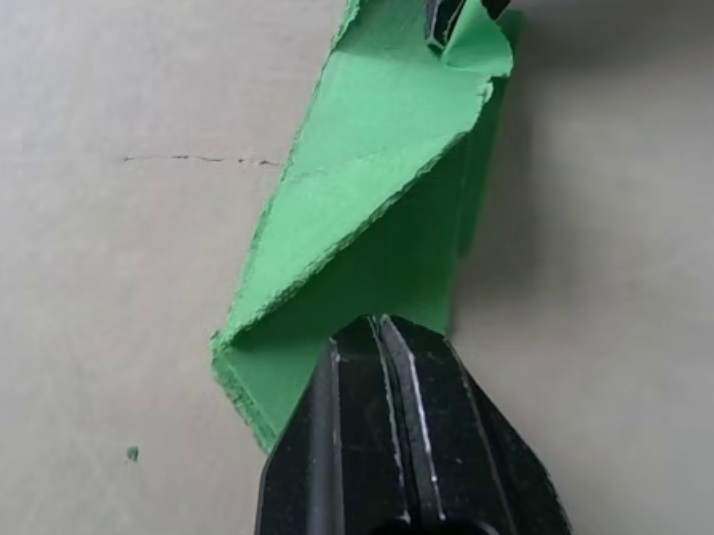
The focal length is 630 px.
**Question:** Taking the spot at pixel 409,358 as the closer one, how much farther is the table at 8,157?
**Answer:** roughly 53mm

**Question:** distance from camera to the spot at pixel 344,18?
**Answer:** roughly 151mm

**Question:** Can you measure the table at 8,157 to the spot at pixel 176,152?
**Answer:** roughly 35mm

